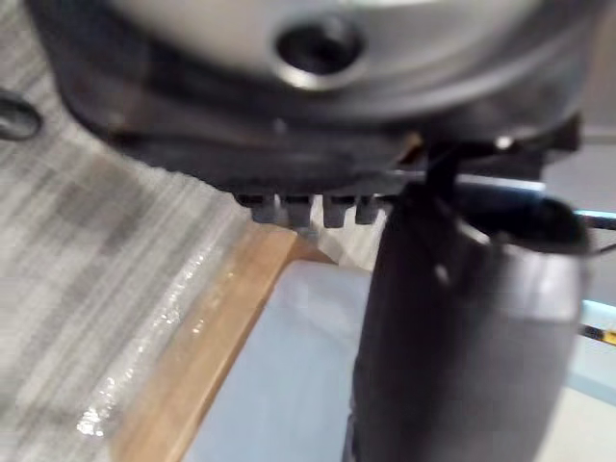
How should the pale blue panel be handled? Hold it by its brown edge and avoid scraping the blue surface.
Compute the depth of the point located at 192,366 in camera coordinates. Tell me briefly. 57.3 cm or so.
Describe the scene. A blurry close-up shows dark gripper parts at the top and right, with a row of small black teeth near the middle. Below them is a pale blue flat surface with a brown, wood-like edge. A grey streaked surface with a shiny clear strip fills the left side.
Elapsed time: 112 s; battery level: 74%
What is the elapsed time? 112 s
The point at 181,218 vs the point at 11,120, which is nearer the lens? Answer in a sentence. It's the point at 11,120.
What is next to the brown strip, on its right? A pale blue flat surface.
